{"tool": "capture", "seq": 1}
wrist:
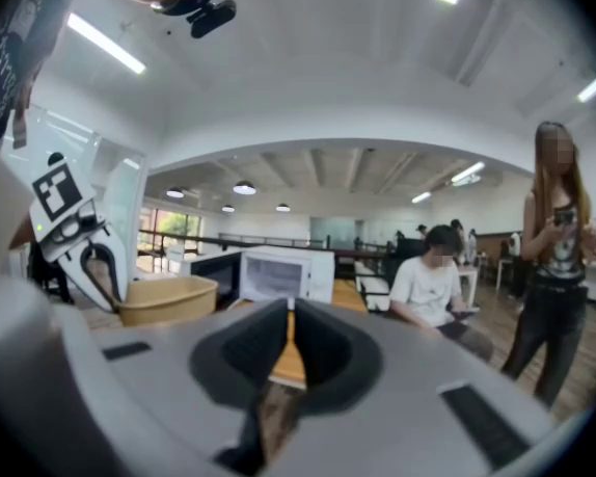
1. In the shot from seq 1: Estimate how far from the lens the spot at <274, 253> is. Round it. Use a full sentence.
The spot at <274, 253> lies at roughly 0.7 m from the camera.
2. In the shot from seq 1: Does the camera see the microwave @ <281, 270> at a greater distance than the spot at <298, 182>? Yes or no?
No
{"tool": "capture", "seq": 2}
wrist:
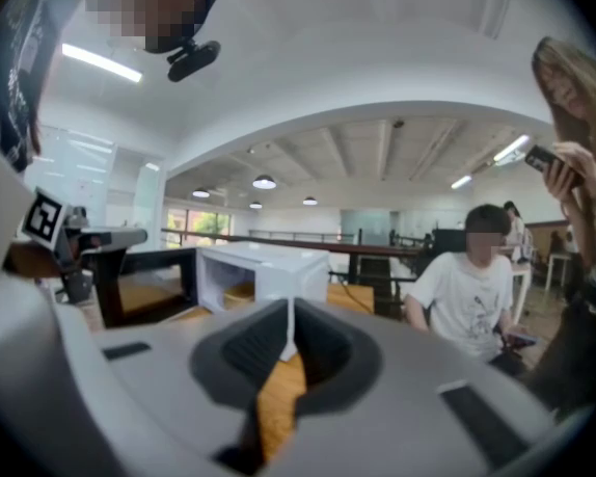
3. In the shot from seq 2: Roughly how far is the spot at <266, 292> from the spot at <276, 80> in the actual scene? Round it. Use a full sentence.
Between the spot at <266, 292> and the spot at <276, 80>, the distance is 2.2 m.
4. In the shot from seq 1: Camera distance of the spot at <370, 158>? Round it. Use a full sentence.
From where the picture was taken, the spot at <370, 158> is about 4.0 m away.
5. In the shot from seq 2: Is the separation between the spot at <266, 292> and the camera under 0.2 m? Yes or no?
No
